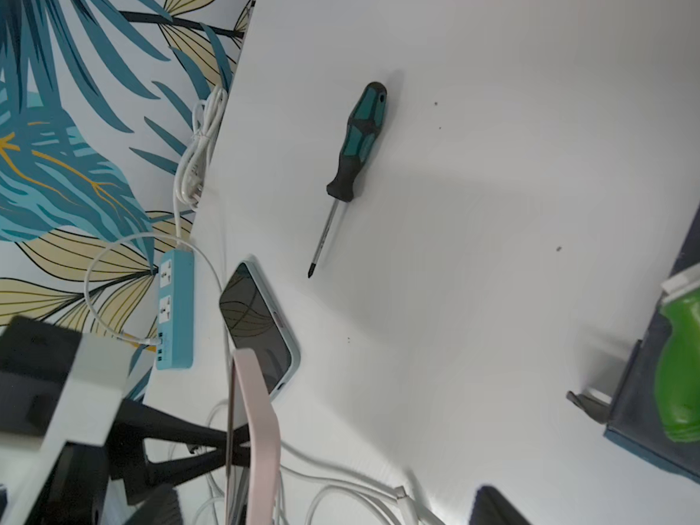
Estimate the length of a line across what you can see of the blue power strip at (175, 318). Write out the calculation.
Real size ≈ 15.6 cm
Edge pixels: (174, 368), (177, 249)
Size in pixels = √((177 − 174)² + (368 − 249)²) = 119 px
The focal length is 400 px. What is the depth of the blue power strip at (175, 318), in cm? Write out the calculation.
Depth = focal length × real size / size in pixels = 400 × 15.6 / 119 = 52.4 cm
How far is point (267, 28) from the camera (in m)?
0.53
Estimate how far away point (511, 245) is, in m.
0.27
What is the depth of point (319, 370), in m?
0.38
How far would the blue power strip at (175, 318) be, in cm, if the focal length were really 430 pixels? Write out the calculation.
Depth = focal length × real size / size in pixels = 430 × 15.6 / 119 = 56.4 cm
